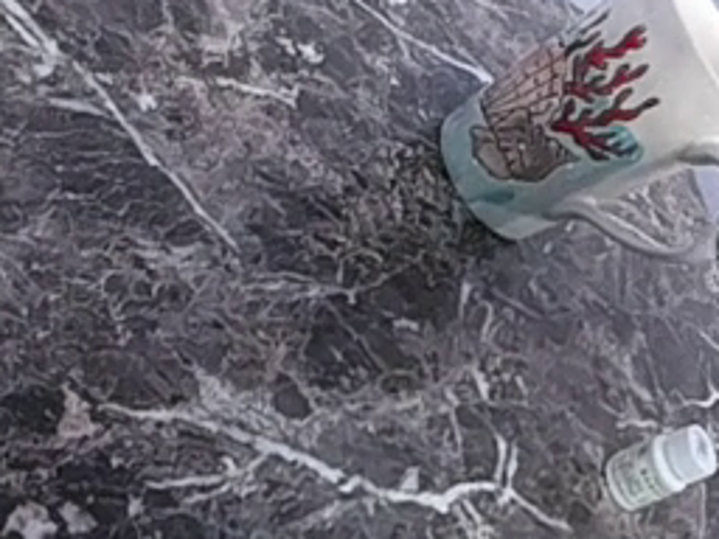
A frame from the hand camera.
- deeper object, pixel (487, 296) vs pixel (672, 211): Pixel (672, 211).
- pixel (498, 276) observed depth: 46.0 cm.
- pixel (231, 475) camera depth: 29.1 cm.
- true distance pixel (672, 211) to pixel (498, 276): 27.9 cm.
- depth at pixel (537, 206): 45.0 cm.
